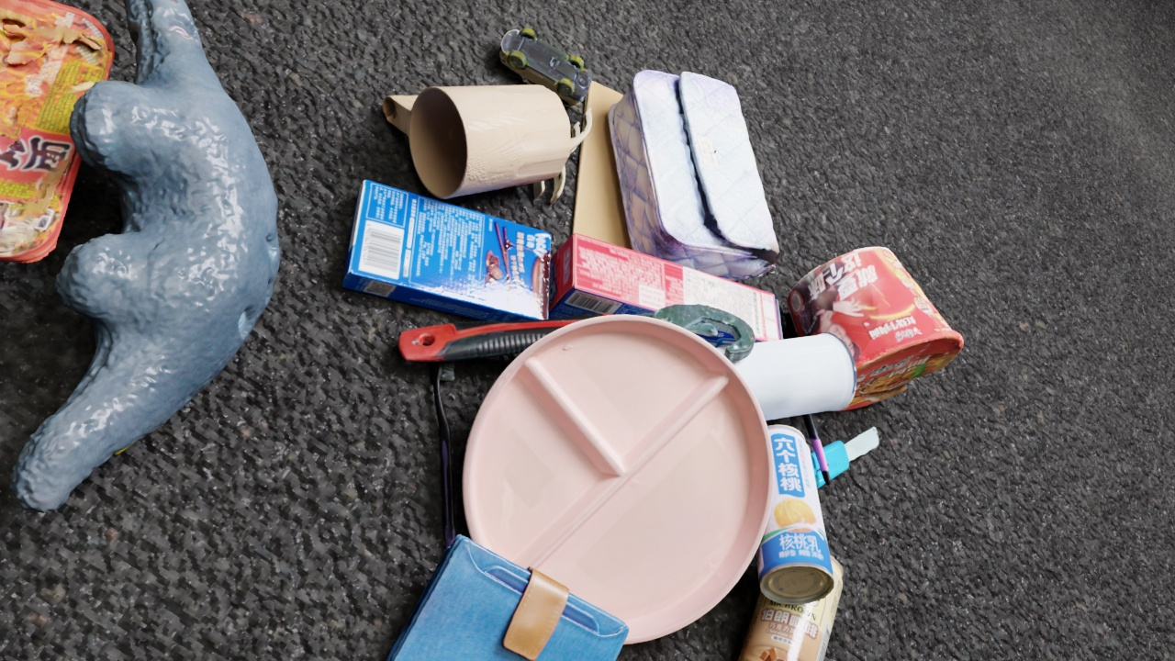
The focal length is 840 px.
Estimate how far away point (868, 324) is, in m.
0.722
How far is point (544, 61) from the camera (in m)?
0.763
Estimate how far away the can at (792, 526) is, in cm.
65.2
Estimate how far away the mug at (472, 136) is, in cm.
68.5
